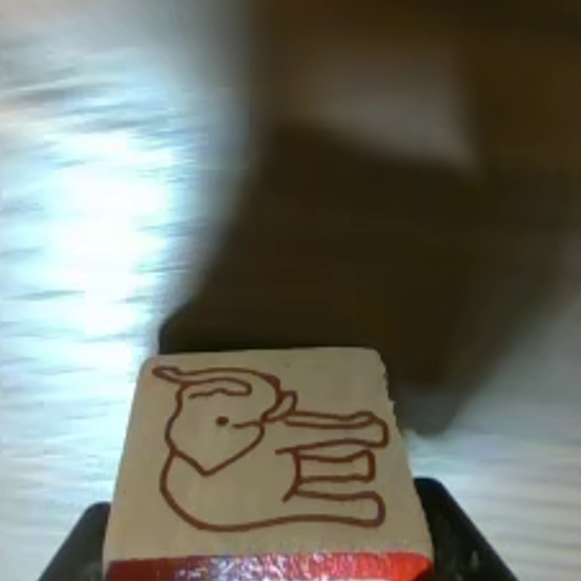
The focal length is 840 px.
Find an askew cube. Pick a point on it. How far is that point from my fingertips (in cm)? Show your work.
Where the fingertips would meet: at (239, 564), depth ~ 9.5 cm
Askew cube: at (268, 546), depth ~ 7.6 cm
Ahead = object depth - fingertip depth = 7.6 - 9.5 = -1.9 cm
Right of the fingertips ~ 0.3 cm
Down from the fingertips ~ -0.9 cm
Straight-line distance = sqrt(ahead**2 + right**2 + down**2) = sqrt((-1.9)**2 + 0.3**2 + (-0.9)**2) = 2.1 cm
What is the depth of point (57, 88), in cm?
8.8
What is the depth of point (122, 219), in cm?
9.5
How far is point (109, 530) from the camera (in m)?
0.079
